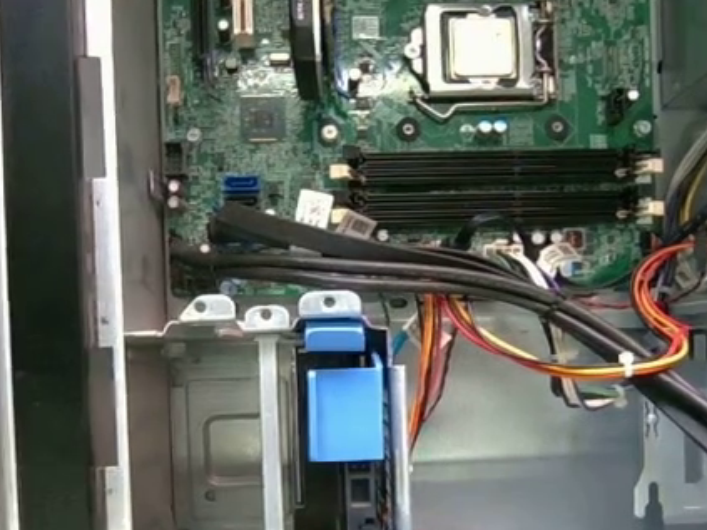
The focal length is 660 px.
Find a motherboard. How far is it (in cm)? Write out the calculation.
Pixel: (386, 96)
Edge pixels: (162, 120), (652, 120)
Size in the image = 652 - 162 = 490 px
True size ≈ 24.6 cm
Depth = focal length · true size / size in the image = 660 · 24.6 / 490 = 33.1 cm
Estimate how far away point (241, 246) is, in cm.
28.4
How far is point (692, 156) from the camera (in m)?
0.328
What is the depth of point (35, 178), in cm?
16.7
